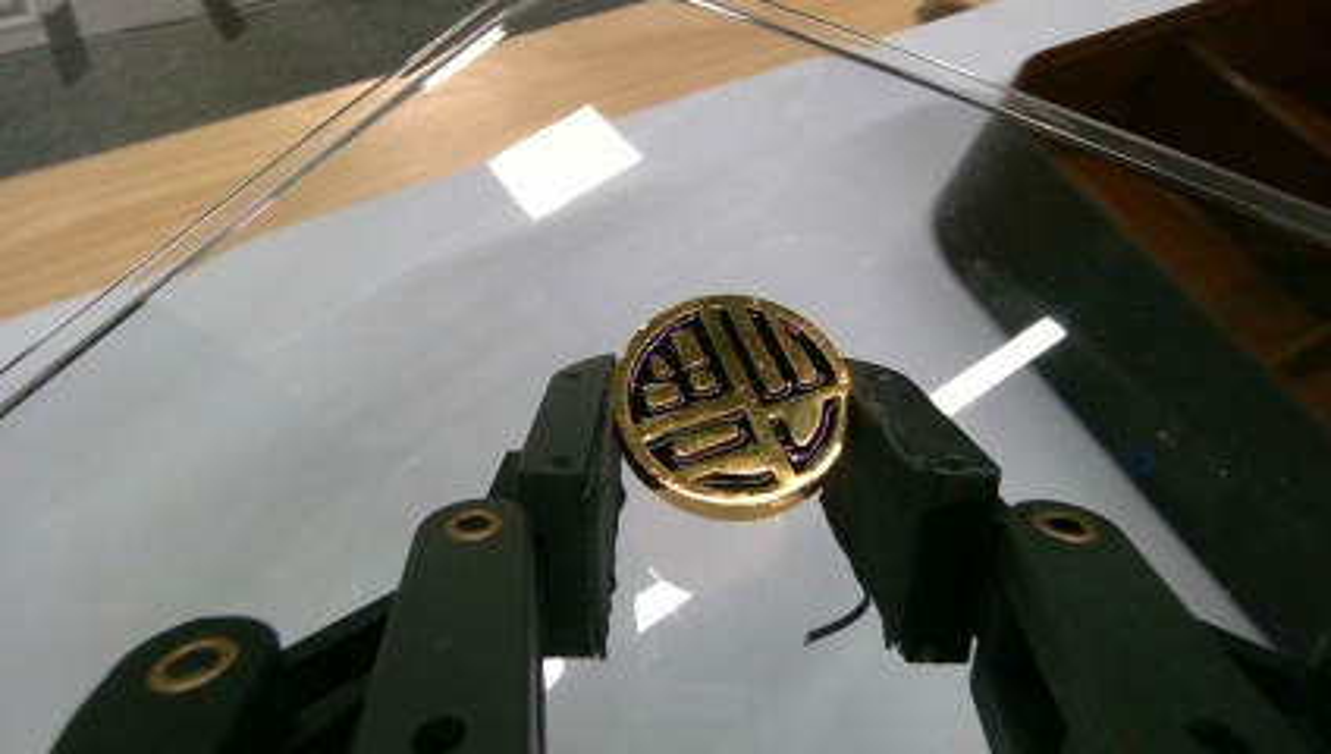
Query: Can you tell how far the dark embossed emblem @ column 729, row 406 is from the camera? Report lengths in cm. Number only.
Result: 9.2
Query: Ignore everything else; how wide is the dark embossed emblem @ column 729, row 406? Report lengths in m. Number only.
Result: 0.031
